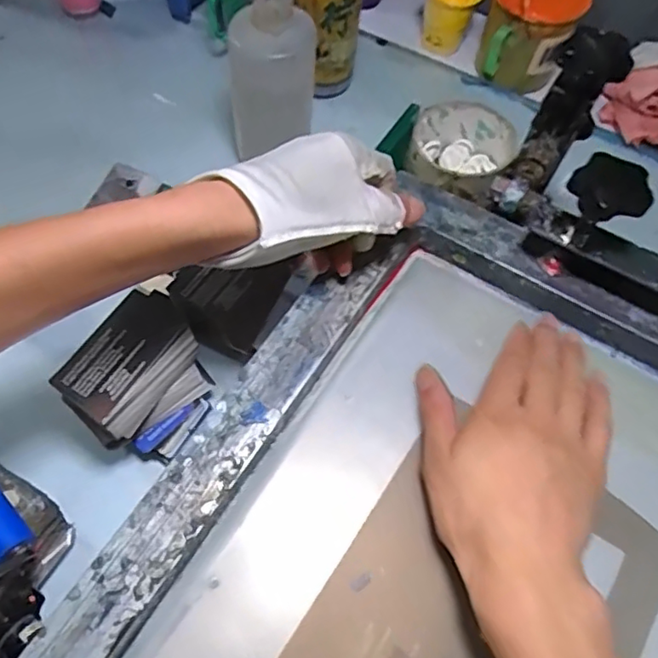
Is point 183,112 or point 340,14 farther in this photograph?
point 183,112

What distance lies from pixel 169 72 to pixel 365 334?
516 millimetres

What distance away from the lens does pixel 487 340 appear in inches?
16.37

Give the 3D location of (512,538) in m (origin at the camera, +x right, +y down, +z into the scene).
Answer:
(0.092, 0.106, 0.298)

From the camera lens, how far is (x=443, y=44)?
0.710 metres

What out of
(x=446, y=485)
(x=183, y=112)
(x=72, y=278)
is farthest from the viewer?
(x=183, y=112)

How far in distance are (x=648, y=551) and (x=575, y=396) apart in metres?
0.098

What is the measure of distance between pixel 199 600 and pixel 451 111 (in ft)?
1.368

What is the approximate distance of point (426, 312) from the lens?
42.4cm

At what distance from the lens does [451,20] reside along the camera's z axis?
67.4 cm

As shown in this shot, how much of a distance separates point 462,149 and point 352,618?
0.392 m

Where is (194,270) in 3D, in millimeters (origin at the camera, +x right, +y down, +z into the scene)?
(-104, -45, 446)

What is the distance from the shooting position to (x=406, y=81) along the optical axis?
2.365 feet

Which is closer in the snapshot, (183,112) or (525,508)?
(525,508)

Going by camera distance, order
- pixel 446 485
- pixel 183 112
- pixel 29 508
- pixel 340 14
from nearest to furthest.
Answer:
pixel 446 485 < pixel 29 508 < pixel 340 14 < pixel 183 112

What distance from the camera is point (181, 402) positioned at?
17.63 inches

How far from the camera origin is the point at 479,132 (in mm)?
510

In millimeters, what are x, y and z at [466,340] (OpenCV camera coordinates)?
(95, 9, 416)

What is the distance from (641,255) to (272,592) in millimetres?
314

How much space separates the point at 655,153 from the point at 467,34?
0.257m

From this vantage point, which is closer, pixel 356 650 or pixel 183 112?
pixel 356 650

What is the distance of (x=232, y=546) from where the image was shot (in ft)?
1.114

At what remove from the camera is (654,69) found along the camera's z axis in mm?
651
